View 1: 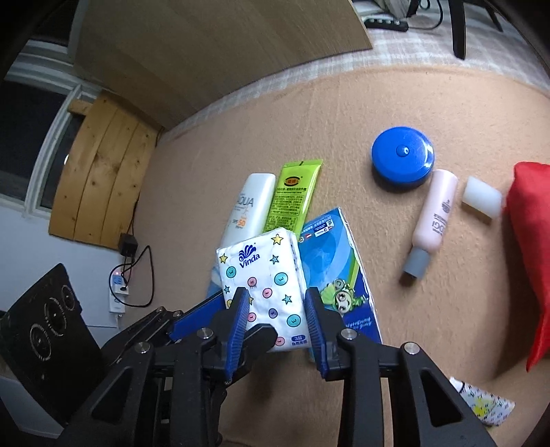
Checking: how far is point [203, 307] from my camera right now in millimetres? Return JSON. {"result_mm": 139}
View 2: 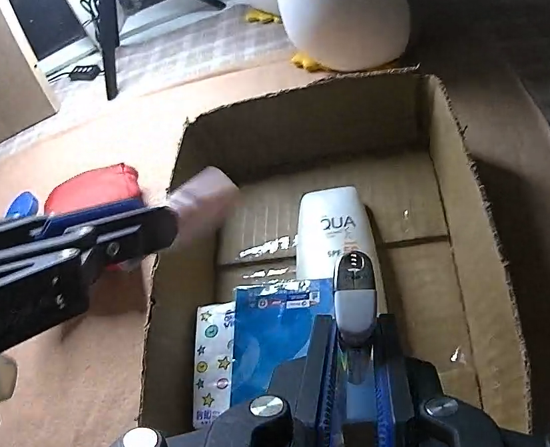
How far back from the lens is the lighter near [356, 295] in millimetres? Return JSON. {"result_mm": 86}
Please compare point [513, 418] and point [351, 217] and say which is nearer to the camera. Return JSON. {"result": "point [513, 418]"}
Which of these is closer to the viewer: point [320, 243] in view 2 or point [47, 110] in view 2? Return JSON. {"result": "point [320, 243] in view 2"}
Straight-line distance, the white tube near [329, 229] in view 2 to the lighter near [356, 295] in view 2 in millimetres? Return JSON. {"result_mm": 150}
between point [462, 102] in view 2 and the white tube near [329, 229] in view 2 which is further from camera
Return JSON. {"result": "point [462, 102] in view 2"}
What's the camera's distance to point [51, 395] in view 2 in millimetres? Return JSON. {"result_mm": 279}
